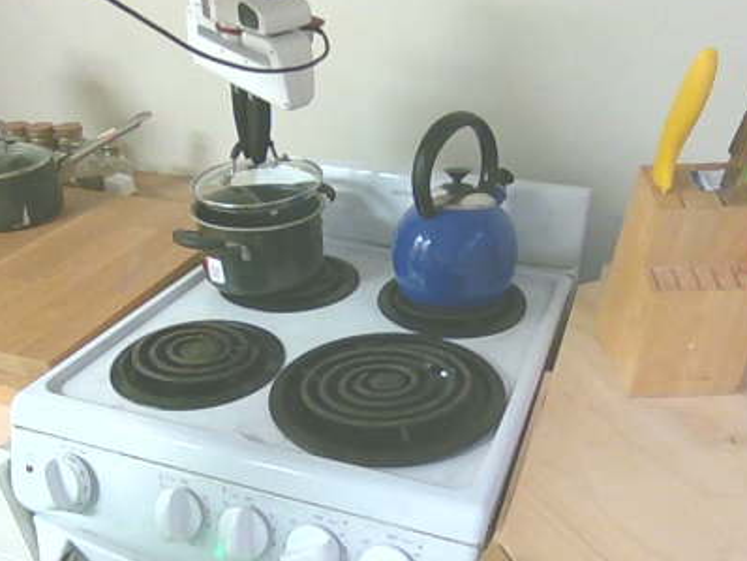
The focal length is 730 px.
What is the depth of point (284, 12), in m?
0.730
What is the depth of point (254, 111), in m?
0.841
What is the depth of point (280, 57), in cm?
74.1
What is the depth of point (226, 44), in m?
0.814
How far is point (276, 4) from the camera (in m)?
0.733
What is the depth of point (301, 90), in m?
0.772
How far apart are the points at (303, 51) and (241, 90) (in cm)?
11.9
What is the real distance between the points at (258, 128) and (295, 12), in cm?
15.6
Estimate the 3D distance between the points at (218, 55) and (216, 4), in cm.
8.6
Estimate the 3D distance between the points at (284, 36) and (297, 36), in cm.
1.5
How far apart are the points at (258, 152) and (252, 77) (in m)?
0.101
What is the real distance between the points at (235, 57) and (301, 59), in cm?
9.7
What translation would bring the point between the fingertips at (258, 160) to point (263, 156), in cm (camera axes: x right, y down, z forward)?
0.8, -0.2, -0.9
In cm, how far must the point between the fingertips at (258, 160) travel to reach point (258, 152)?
2.0
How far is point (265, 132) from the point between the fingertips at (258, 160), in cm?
4.3
